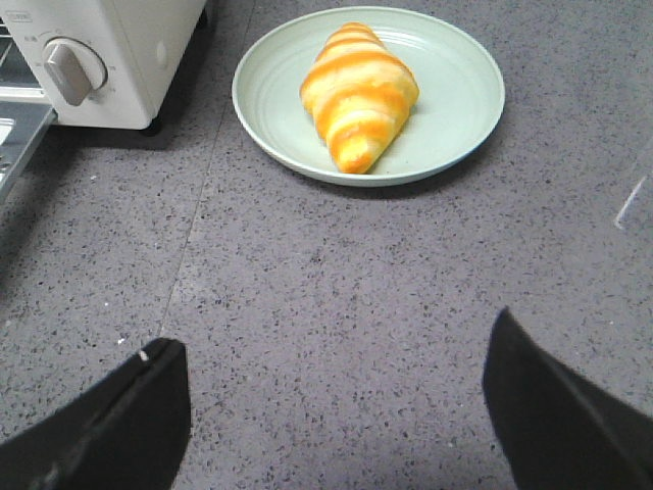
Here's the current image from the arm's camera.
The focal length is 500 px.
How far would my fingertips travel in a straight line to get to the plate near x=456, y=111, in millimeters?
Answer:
I estimate 305 mm.
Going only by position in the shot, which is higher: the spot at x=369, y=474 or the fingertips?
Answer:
In the shot, the fingertips appear higher than the spot at x=369, y=474.
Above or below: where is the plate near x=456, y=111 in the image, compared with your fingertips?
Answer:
In the image, the plate near x=456, y=111 is above the fingertips.
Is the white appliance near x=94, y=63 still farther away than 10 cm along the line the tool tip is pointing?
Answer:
yep
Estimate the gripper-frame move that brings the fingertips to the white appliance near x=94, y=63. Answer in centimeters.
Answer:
Shift 14.0 cm to the left, 5.9 cm up and 21.7 cm forward.
